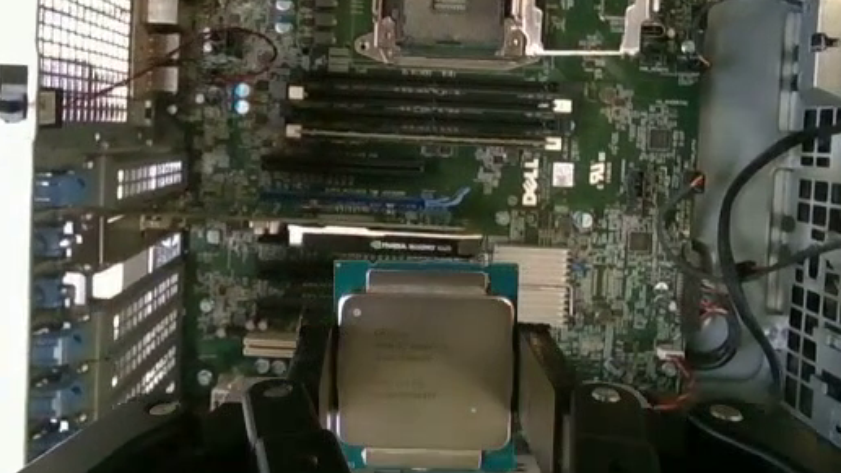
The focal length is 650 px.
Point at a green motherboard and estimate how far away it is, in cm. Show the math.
Position in the image: (448, 65)
Edge pixels: (177, 112), (696, 118)
Span in the image = sqrt((696 - 177)^2 + (118 - 112)^2) = 519 px
Actual span: about 29.2 cm
Distance from the camera = focal length * actual span / span in the image = 650 * 29.2 / 519 = 36.6 cm
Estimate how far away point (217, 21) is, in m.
0.358
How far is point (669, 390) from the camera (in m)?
0.364
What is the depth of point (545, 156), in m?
0.362
